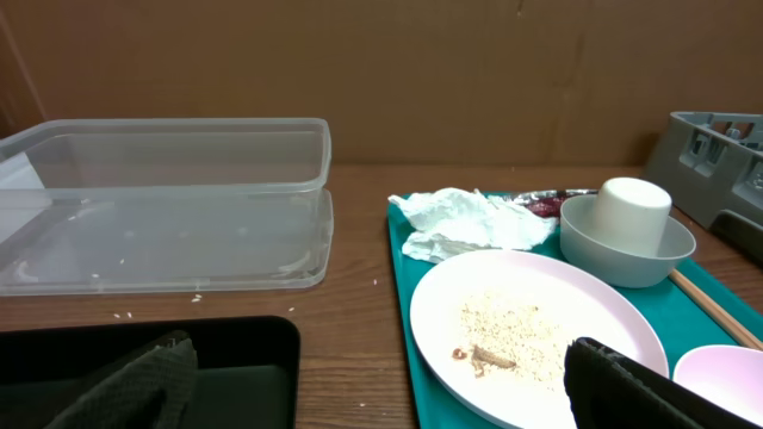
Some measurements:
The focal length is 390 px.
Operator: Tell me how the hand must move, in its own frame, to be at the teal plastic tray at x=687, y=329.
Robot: You'd move 25.6 cm to the right, 15.5 cm down and 17.7 cm forward.
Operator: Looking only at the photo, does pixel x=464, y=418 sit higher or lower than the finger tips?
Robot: Pixel x=464, y=418 is lower in the photo.
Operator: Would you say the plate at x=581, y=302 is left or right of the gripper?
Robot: Easy: right.
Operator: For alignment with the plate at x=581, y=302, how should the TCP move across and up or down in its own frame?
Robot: In gripper coordinates, pointing the fingers straight at the plate at x=581, y=302 calls for a shift of 17.2 cm to the right and 14.2 cm down.
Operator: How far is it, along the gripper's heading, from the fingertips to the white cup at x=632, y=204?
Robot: Around 24.2 cm forward.
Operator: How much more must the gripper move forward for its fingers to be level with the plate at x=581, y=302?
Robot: Roughly 19.7 cm ahead of the tips.
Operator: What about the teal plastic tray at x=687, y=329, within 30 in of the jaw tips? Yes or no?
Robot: yes
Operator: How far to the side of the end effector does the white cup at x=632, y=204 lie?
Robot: 22.3 cm to the right, more or less.
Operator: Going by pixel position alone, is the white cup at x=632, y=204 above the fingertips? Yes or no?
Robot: Yes.
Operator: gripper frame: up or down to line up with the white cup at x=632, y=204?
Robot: For pointing at the white cup at x=632, y=204, the required vertical shift in the end effector's frame is down.
